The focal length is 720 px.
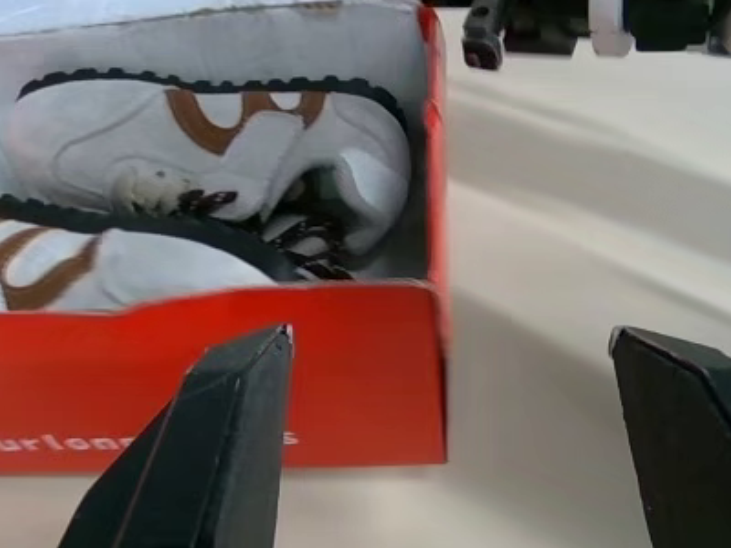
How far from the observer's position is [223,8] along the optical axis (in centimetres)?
27.5

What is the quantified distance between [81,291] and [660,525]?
185 millimetres

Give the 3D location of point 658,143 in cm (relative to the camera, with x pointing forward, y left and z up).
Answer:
(38.4, -15.7, 7.0)

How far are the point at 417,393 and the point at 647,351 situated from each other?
0.120m

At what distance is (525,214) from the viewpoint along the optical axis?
0.340 meters

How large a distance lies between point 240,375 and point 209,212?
0.642ft

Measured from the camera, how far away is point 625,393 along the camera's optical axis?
0.325 feet

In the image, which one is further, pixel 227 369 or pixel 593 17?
pixel 593 17

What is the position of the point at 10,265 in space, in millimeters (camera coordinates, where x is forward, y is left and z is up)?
(229, 111, 2)

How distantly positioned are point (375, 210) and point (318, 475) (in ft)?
0.318

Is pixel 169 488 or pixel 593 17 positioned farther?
pixel 593 17

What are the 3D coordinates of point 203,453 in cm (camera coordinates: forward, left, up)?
(6.7, 1.5, -1.7)

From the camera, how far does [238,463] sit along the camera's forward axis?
0.225ft

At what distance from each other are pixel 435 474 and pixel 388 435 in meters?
0.030

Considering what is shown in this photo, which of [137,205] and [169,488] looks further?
[137,205]

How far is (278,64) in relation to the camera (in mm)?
290

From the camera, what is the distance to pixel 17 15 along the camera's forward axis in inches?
11.38

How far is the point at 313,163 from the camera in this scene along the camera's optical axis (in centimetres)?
26.5

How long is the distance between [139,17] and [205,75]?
0.032 meters

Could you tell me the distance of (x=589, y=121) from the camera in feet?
1.305

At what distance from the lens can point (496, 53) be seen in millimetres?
243

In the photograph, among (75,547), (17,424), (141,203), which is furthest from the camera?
(141,203)

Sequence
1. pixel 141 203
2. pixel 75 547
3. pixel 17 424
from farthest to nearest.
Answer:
pixel 141 203, pixel 17 424, pixel 75 547
